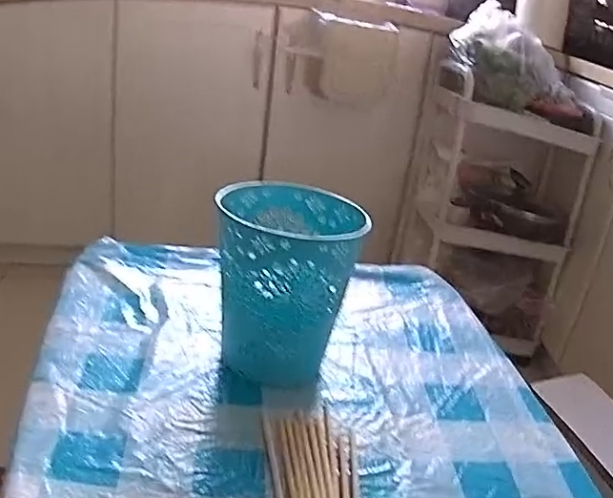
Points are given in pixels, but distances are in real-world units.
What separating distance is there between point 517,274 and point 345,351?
0.964 meters

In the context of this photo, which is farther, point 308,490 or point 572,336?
point 572,336

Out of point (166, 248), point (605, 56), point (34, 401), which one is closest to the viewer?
point (34, 401)

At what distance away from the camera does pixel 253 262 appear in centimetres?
48.0

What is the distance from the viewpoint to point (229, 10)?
50.69 inches

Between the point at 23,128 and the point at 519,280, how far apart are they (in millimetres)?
1288

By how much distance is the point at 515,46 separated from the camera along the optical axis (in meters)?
1.128

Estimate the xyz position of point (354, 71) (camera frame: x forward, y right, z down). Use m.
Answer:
(1.254, 0.115, -0.393)

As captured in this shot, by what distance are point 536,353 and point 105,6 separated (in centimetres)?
135.5

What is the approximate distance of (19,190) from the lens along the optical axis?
4.605ft

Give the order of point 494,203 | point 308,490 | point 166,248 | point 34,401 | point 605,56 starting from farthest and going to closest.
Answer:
point 605,56
point 494,203
point 166,248
point 34,401
point 308,490

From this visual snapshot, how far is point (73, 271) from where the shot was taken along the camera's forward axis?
65.9cm

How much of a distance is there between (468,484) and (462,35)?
103.3cm

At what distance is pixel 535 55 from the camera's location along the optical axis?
3.706 feet

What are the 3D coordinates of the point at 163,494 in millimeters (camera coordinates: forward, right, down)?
(387, -101, 176)

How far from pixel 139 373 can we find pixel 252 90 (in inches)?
39.01

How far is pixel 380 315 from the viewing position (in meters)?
0.690

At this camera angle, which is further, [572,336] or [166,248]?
[572,336]

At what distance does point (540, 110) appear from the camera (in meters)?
1.189

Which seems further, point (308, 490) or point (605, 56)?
point (605, 56)

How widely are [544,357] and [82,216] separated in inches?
49.31

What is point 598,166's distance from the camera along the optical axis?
4.123 ft

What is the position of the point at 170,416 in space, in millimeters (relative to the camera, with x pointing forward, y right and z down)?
(470, -114, 140)
